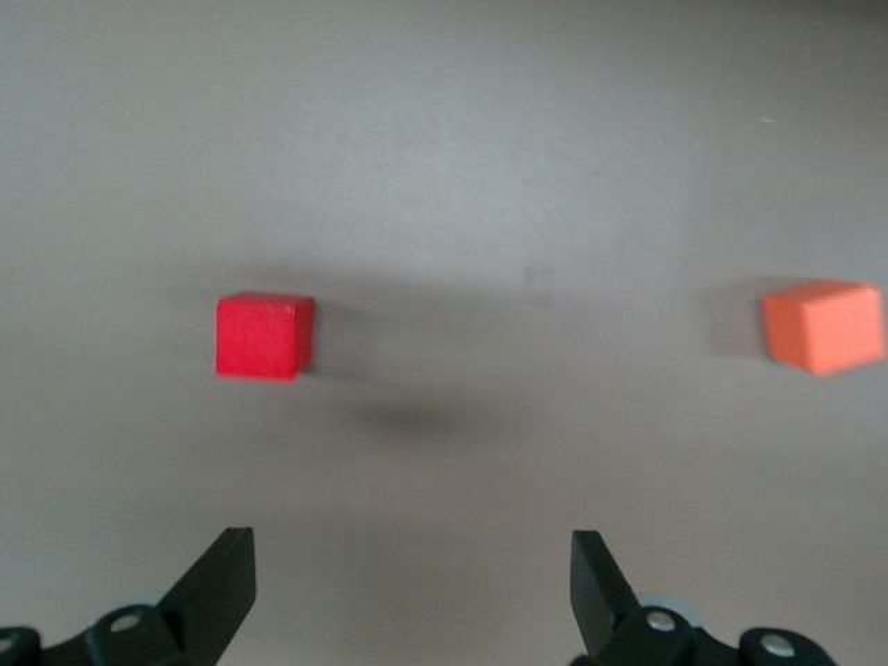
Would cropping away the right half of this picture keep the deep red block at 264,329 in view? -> yes
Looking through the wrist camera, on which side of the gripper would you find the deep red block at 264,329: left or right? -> left
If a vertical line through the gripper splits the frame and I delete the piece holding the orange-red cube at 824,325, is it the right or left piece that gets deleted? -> right
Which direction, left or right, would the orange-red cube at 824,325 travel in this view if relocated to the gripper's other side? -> left
